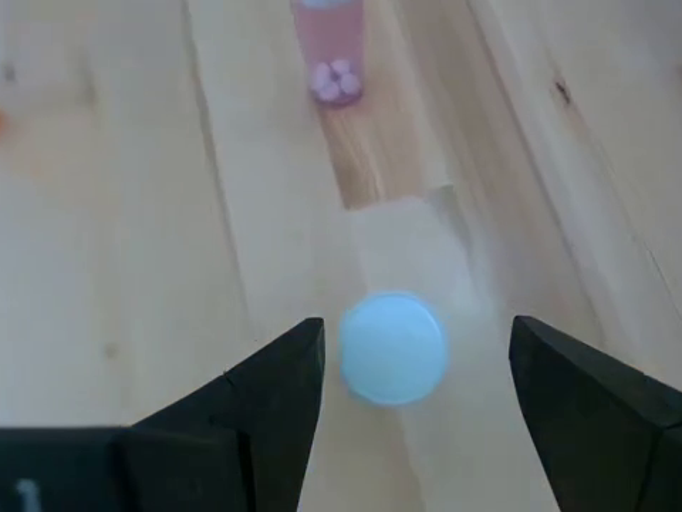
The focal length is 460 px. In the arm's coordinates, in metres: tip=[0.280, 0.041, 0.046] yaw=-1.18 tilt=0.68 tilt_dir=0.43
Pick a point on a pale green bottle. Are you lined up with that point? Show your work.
Pale green bottle: pixel (394, 346)
Going straight down, the gripper lands at: (421, 334)
Gap right in the image ≈ -0.007 m
Gap up in the image ≈ -0.004 m
Image right, in the arm's axes = (cos(yaw), sin(yaw)) = (cos(-1.18), sin(-1.18)) = (0.381, -0.925)
Image up, in the arm's axes = (-sin(yaw), cos(yaw)) = (0.925, 0.381)
Move = gap right × image right + gap up × image up = -0.007 × (0.381, -0.925) + (-0.004) × (0.925, 0.381) = (-0.006, 0.005) m
Goal = tip + move = (0.280, 0.041) + (-0.006, 0.005) = (0.274, 0.046) m
Length of the move = √((-0.006)² + 0.005²) = 0.008 m
Lined up (within 0.02 m)? 0.008 < 0.02, so yes
